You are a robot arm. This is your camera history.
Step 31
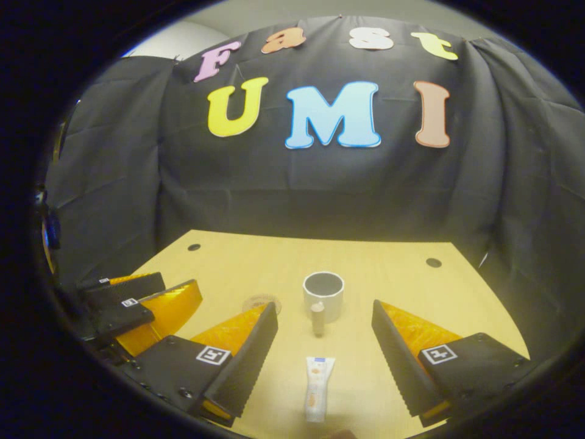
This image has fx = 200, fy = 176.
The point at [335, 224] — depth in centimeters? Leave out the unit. 73.2
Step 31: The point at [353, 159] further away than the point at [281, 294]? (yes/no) Yes.
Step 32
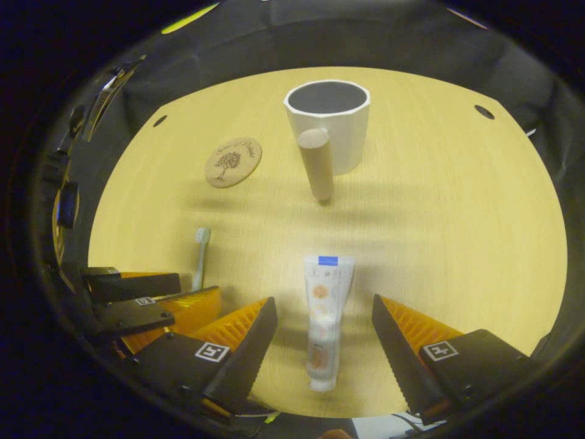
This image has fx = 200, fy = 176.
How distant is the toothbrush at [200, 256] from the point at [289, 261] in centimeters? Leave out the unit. 11.8
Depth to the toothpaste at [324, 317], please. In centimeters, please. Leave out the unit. 15.7
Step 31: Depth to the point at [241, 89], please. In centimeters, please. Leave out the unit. 67.6
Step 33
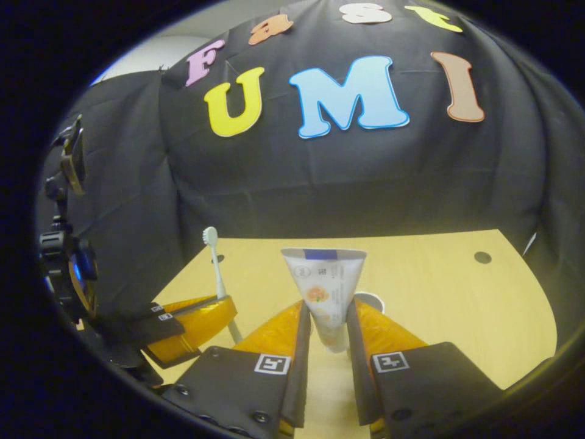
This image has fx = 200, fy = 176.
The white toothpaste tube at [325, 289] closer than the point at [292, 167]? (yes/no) Yes.
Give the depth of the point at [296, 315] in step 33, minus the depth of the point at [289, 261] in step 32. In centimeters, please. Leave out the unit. -8.1
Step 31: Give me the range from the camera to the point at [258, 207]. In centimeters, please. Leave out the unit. 80.9
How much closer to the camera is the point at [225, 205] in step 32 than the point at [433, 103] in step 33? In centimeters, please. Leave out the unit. 10.9
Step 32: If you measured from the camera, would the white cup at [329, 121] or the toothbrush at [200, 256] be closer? white cup
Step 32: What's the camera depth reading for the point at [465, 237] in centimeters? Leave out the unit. 15.5
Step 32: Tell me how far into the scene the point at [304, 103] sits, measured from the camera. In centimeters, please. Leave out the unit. 17.4
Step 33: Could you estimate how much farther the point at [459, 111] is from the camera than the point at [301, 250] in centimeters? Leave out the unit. 21.4
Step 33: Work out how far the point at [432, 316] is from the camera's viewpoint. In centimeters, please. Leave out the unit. 25.9
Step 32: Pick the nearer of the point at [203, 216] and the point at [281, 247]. point at [281, 247]
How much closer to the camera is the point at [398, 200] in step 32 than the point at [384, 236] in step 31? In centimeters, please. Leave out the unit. 50.2
